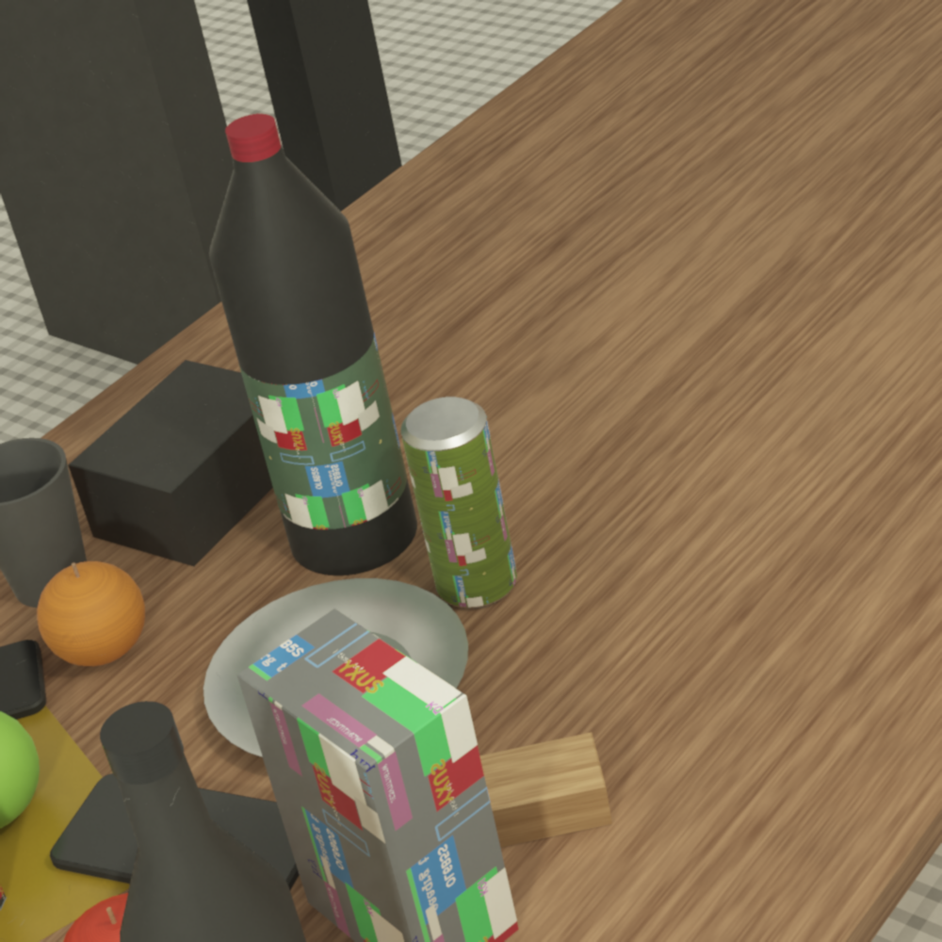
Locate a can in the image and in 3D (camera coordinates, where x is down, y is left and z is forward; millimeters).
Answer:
[460,501], at (19, 7, 1248)

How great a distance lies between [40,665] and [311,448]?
0.744ft

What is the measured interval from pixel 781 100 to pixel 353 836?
38.44 inches

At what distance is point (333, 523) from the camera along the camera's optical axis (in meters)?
1.326

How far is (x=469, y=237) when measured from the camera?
168.1cm

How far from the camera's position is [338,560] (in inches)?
52.96

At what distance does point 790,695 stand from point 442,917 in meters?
0.273

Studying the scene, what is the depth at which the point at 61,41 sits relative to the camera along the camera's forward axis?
263.6 centimetres

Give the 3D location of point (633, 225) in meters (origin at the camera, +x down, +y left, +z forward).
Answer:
(-0.199, -0.132, 1.654)

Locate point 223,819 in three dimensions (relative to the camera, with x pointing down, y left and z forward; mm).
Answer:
(201, 143, 1178)

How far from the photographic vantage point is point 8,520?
1.322 m

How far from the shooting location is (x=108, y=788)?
3.983ft

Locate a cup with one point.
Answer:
[37,517]

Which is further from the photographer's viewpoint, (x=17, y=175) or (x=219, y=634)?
(x=17, y=175)

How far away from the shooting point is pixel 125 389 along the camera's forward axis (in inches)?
62.27

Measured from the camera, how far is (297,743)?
3.312 feet

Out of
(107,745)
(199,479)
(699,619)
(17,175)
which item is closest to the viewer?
(107,745)

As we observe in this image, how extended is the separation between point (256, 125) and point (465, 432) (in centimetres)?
22.0

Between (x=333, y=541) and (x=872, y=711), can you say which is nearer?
(x=872, y=711)
